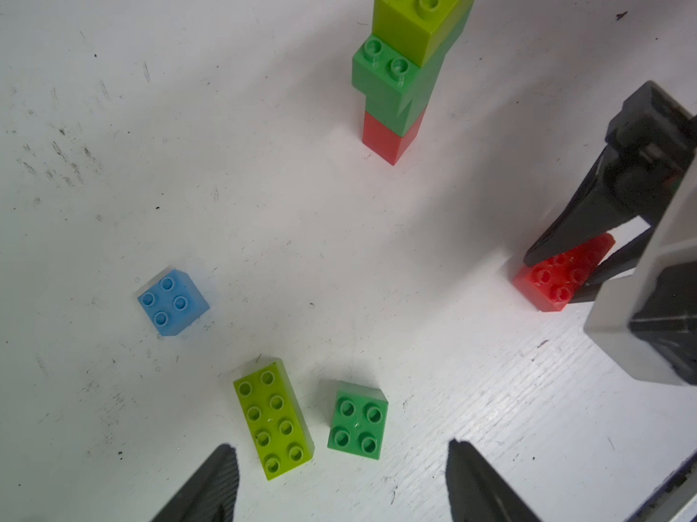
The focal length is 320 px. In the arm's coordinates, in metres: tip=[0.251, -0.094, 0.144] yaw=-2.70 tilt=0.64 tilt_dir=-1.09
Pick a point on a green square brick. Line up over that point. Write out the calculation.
Green square brick: at (358, 423)
Going straight down, the gripper lands at: (351, 397)
Error right in the image ≈ 0.004 m
Error up in the image ≈ -0.014 m
Image right, in the arm's axes = (cos(yaw), sin(yaw)) = (cos(-2.70), sin(-2.70)) = (-0.904, -0.427)
Image up, in the arm's axes = (-sin(yaw), cos(yaw)) = (0.427, -0.904)
Move = error right * image right + error up * image up = 0.004 * (-0.904, -0.427) + (-0.014) * (0.427, -0.904) = (-0.010, 0.011) m
Target = tip + move = (0.251, -0.094) + (-0.010, 0.011) = (0.241, -0.083) m
Distance to move = sqrt((-0.010)^2 + 0.011^2) = 0.015 m
Lined up before the move (within 0.02 m)? 0.015 < 0.02, so yes
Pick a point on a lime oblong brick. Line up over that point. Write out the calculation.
Lime oblong brick: at (273, 419)
Going straight down, the gripper lands at: (351, 397)
Error right in the image ≈ -0.052 m
Error up in the image ≈ -0.016 m
Image right, in the arm's axes = (cos(yaw), sin(yaw)) = (cos(-2.70), sin(-2.70)) = (-0.904, -0.427)
Image up, in the arm's axes = (-sin(yaw), cos(yaw)) = (0.427, -0.904)
Move = error right * image right + error up * image up = -0.052 * (-0.904, -0.427) + (-0.016) * (0.427, -0.904) = (0.040, 0.037) m
Target = tip + move = (0.251, -0.094) + (0.040, 0.037) = (0.291, -0.057) m
Distance to move = sqrt(0.040^2 + 0.037^2) = 0.054 m
Lined up before the move (within 0.02 m)? 0.054 >= 0.02, so no
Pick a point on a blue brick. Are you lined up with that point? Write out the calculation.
Blue brick: at (171, 301)
Going straight down, the gripper lands at: (351, 397)
Error right in the image ≈ -0.124 m
Error up in the image ≈ 0.056 m
Image right, in the arm's axes = (cos(yaw), sin(yaw)) = (cos(-2.70), sin(-2.70)) = (-0.904, -0.427)
Image up, in the arm's axes = (-sin(yaw), cos(yaw)) = (0.427, -0.904)
Move = error right * image right + error up * image up = -0.124 * (-0.904, -0.427) + 0.056 * (0.427, -0.904) = (0.136, 0.002) m
Target = tip + move = (0.251, -0.094) + (0.136, 0.002) = (0.387, -0.092) m
Distance to move = sqrt(0.136^2 + 0.002^2) = 0.136 m
Lined up (within 0.02 m)? 0.136 >= 0.02, so no
